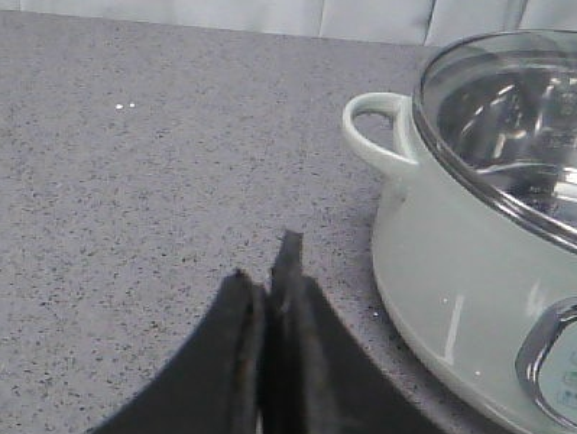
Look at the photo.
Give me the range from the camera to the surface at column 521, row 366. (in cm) ~32.5 centimeters
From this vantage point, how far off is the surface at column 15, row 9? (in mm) ~735 millimeters
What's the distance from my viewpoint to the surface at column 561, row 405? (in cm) ~32.1 centimeters
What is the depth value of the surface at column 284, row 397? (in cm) ~10.1 centimeters
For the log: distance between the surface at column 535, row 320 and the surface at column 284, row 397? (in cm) ~23.7 centimeters
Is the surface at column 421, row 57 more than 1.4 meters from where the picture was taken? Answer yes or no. no
